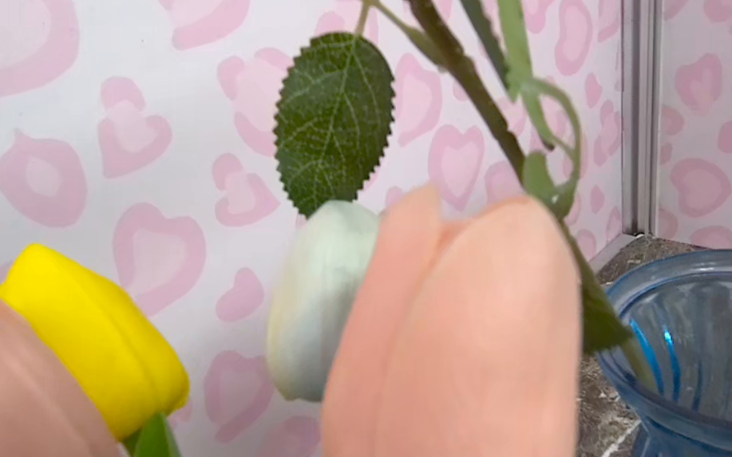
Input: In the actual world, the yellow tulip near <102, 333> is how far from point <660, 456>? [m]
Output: Approximately 0.199 meters
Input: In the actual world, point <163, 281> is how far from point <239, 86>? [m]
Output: Approximately 0.127 meters
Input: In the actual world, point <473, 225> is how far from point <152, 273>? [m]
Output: Approximately 0.317 meters
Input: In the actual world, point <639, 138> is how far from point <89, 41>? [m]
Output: Approximately 0.591 meters
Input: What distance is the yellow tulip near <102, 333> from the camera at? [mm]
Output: Approximately 108 millimeters
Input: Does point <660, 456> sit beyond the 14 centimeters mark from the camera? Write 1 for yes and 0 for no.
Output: 1
